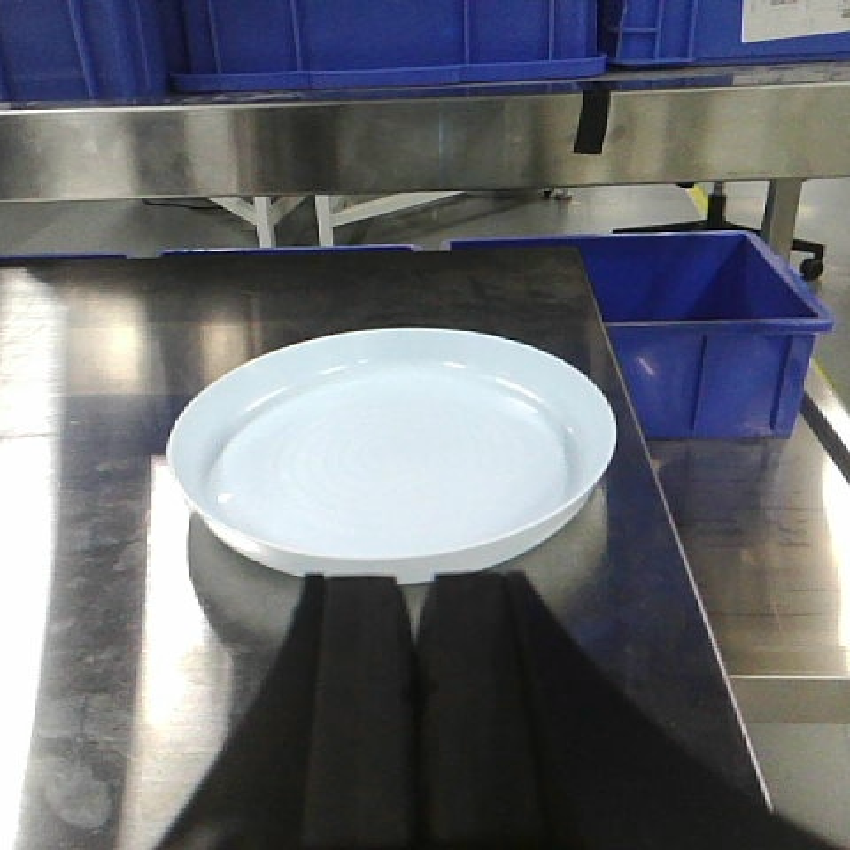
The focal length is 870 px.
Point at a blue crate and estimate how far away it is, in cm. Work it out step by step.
Pixel: (247, 45)
Edge pixels: (188, 46), (597, 46)
Span in the image = 597 - 188 = 409 px
True span ≈ 32.9 cm
Distance from the camera = focal length · true span / span in the image = 870 · 32.9 / 409 = 70.0 cm
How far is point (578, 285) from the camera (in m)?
0.534
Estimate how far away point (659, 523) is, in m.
0.338
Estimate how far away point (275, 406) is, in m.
0.415
